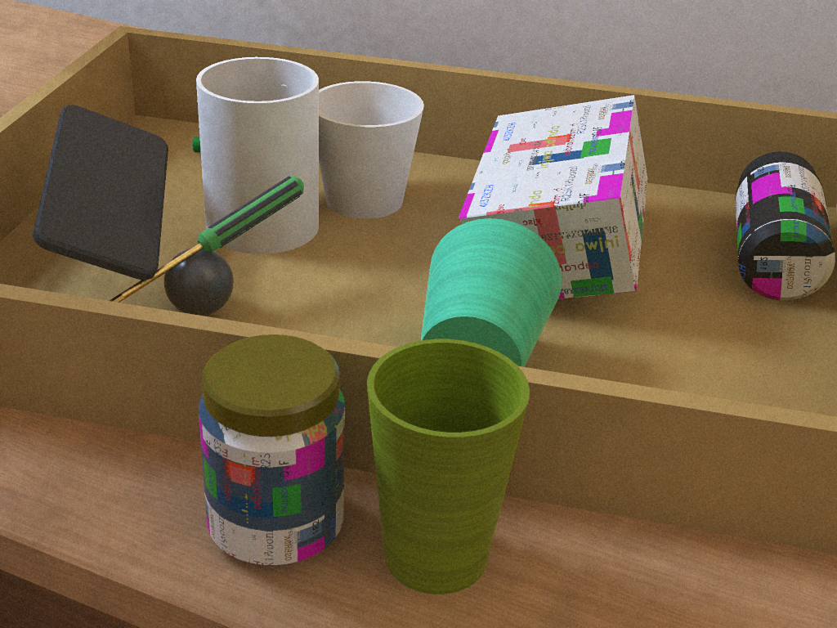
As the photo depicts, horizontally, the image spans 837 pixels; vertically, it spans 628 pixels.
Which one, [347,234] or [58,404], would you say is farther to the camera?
[347,234]

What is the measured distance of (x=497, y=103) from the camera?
2.954ft

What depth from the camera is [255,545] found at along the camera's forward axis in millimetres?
537

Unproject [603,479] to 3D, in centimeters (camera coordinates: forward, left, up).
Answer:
(58.1, -9.4, -8.4)

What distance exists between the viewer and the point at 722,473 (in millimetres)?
563

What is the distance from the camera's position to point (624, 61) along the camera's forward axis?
1.044 meters

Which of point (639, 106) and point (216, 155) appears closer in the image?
point (216, 155)

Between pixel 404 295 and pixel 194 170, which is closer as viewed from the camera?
pixel 404 295

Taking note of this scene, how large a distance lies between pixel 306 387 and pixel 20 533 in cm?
17.0

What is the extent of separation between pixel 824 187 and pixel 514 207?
0.308 meters

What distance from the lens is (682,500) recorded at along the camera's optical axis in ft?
1.896

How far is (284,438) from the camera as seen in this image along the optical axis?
508 millimetres

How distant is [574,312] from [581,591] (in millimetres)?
241

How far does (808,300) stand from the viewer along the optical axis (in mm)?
772

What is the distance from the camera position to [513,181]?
0.741 metres

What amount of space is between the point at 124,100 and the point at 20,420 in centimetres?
39.4

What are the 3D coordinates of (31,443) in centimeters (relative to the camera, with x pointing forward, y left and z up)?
(61.8, 20.8, -7.0)

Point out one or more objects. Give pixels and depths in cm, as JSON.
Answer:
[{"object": "jar", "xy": [783, 227], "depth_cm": 73.8}]
